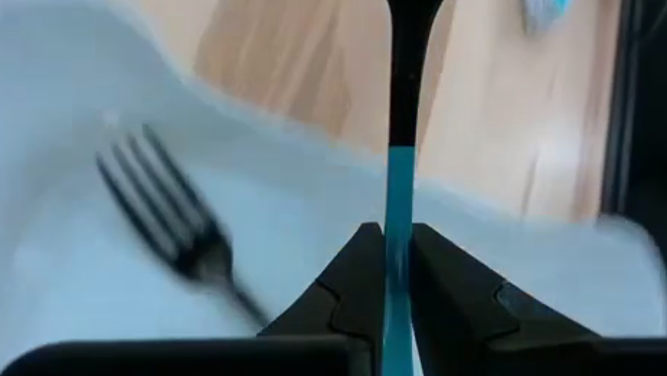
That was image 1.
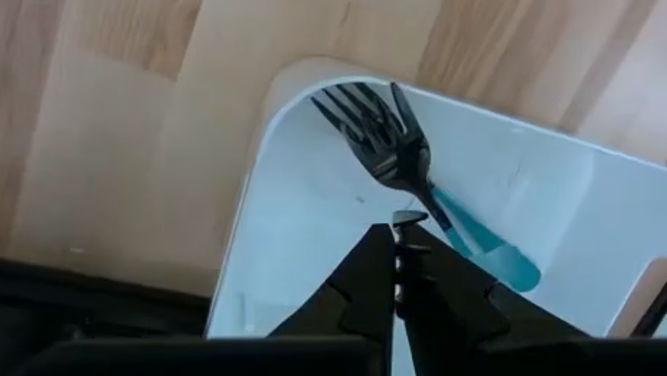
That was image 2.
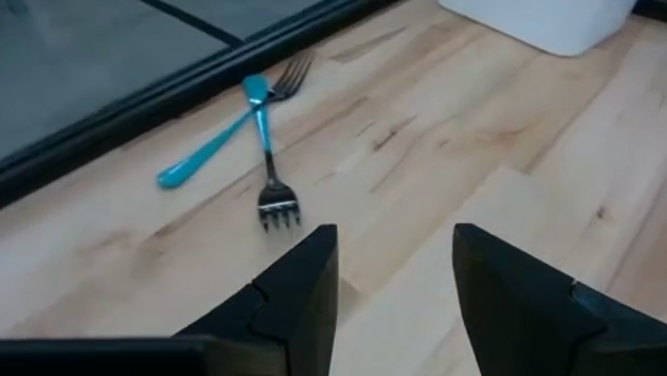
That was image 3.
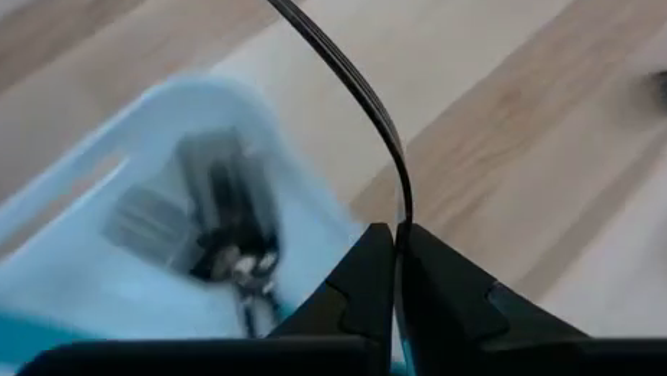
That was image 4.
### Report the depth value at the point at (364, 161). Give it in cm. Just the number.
23.4

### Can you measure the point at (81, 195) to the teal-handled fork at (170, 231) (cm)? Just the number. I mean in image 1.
3.0

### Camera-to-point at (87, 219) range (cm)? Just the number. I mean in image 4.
20.8

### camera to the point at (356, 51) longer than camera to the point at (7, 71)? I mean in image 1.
yes

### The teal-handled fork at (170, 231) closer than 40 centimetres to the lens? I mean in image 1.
yes

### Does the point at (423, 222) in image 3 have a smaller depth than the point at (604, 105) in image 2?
no

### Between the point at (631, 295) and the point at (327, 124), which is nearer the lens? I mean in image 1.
point at (327, 124)

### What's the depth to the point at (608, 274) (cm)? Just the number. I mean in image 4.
25.1

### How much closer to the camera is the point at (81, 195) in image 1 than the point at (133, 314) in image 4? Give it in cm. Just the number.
5.1

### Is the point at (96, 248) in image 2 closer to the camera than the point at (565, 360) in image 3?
no

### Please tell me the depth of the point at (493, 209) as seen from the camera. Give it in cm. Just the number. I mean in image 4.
24.3

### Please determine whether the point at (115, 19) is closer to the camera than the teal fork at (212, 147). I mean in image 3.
no

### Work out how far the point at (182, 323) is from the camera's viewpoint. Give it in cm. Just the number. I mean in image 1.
16.2

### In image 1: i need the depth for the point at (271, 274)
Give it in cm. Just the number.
17.8

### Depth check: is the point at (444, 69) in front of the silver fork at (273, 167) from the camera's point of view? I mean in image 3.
no

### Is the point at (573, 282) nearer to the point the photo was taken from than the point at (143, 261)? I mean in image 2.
no

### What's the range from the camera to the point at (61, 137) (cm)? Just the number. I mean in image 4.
21.3

